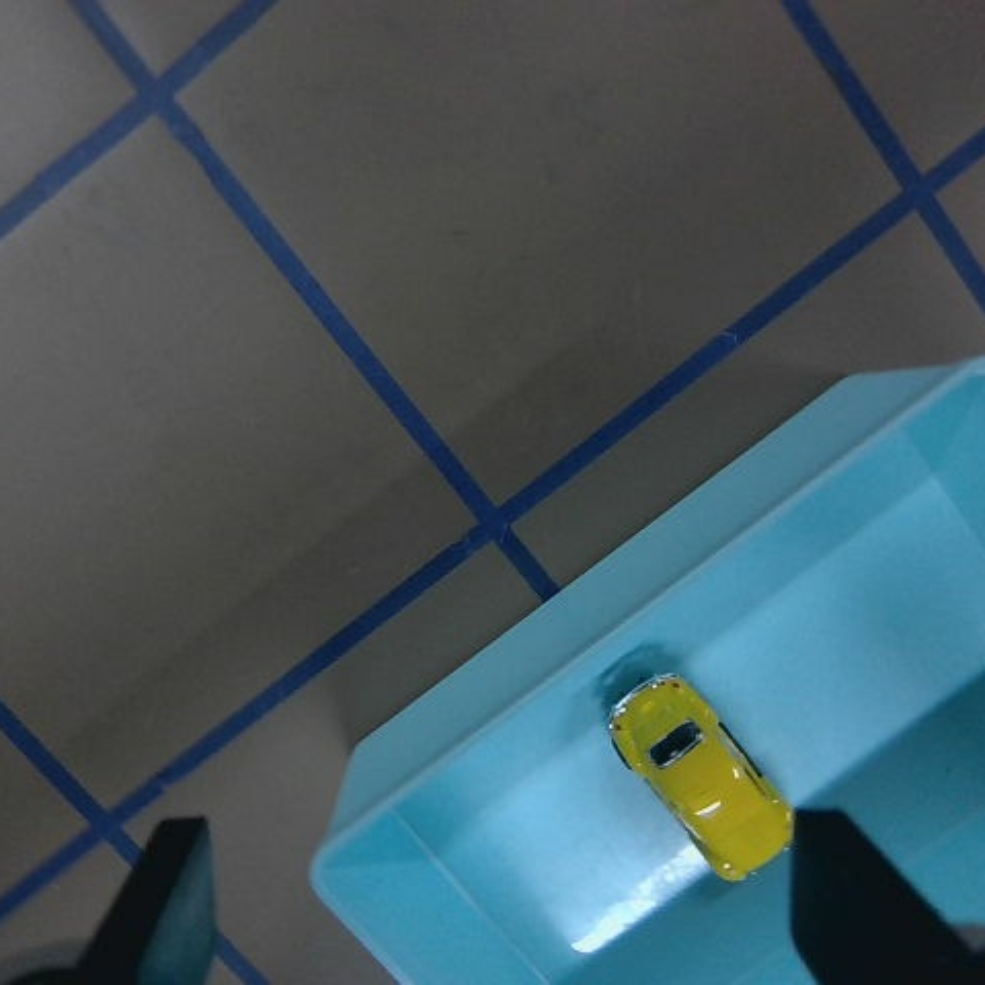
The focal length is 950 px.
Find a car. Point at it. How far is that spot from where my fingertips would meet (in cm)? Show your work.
Where the fingertips would meet: pixel (497, 842), depth ≈ 16.0 cm
Car: pixel (670, 733), depth ≈ 42.6 cm
Forward = object depth - fingertip depth = 42.6 - 16.0 = 26.6 cm
Right of the fingertips ≈ 9.6 cm
Down from the fingertips ≈ 5.1 cm
Straight-line distance = √(forward² + right² + down²) = √(26.6² + 9.6² + 5.1²) = 28.7 cm
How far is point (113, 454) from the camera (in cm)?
43.3
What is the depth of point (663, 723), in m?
0.429
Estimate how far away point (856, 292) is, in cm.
43.1
